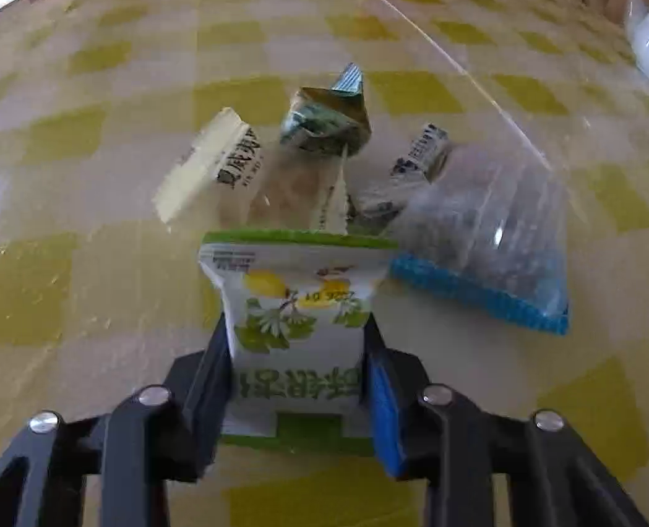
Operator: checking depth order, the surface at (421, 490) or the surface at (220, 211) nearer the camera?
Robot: The surface at (421, 490) is closer.
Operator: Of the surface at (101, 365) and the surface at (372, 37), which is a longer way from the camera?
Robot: The surface at (372, 37), I'd say.
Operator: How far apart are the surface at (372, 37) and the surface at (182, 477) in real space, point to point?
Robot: The distance is about 317 mm.
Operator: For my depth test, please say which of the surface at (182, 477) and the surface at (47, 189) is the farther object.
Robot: The surface at (47, 189) sits farther back.
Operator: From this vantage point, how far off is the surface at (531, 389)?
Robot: I'd say 125 mm.
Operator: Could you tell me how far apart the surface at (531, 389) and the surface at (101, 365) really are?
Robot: Somewhere around 159 mm.
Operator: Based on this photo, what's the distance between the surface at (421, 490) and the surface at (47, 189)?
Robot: Just about 215 mm.
